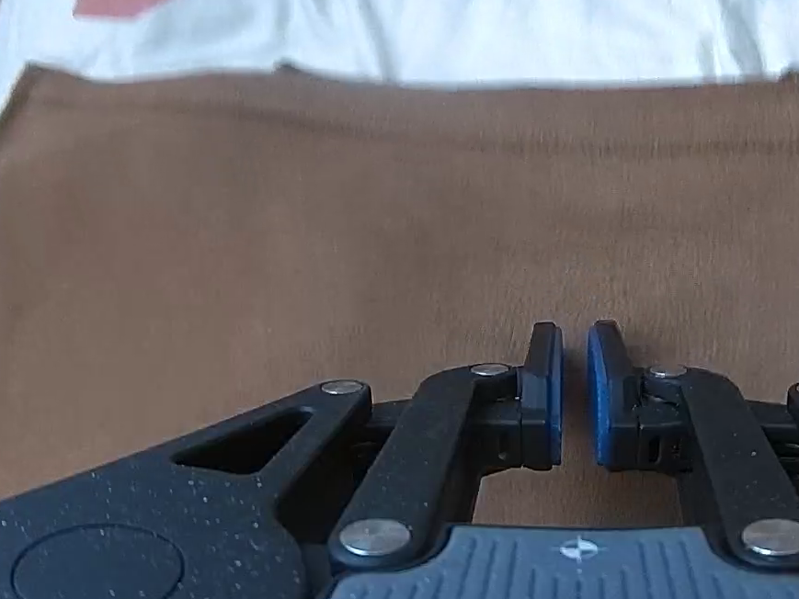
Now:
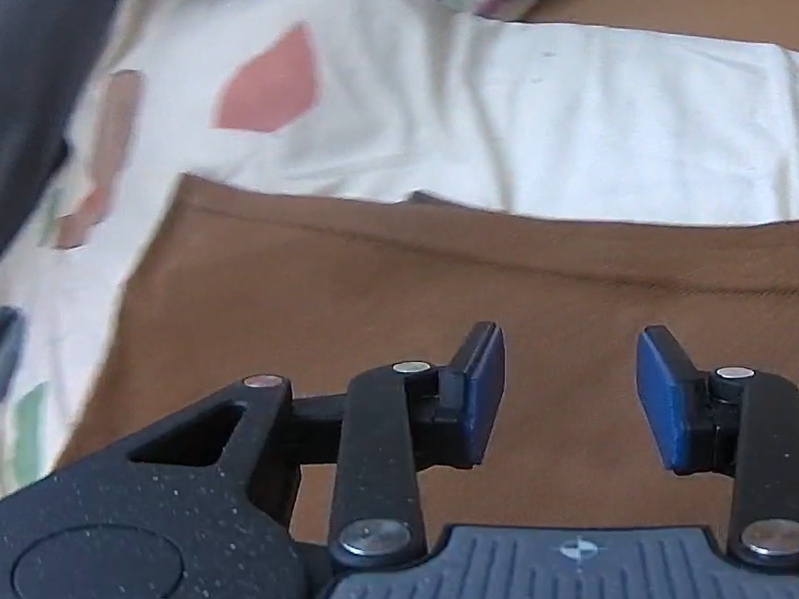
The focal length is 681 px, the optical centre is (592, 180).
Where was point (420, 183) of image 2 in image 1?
[292, 59]
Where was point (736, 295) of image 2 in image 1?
[665, 158]
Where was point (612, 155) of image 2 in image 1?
[511, 33]
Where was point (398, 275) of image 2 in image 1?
[257, 152]
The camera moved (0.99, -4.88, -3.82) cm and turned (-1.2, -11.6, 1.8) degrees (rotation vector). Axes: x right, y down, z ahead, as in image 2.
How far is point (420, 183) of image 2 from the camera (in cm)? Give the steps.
Same point in image 1: (292, 59)
Lens distortion: too large to triangulate
Estimated depth ≈ 30.3 cm
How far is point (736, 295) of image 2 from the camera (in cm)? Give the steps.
Same point in image 1: (665, 158)
Lens distortion: small
With the camera's turn undone = (665, 158) rotated by (1.2, 11.6, -1.8) degrees = (809, 138)
Parallax in y = 138 − 295 = -157 px
Pixels from centre = 138 − 180 = -42 px
Depth = (focal length × move down − pixels from centre × move ahead) / parallax = (681 × (-4.88) − (-42) × (-3.82)) / (-157) = (-3323.28 − 160.44) / (-157) = -3483.72 / (-157) = 22.2 cm
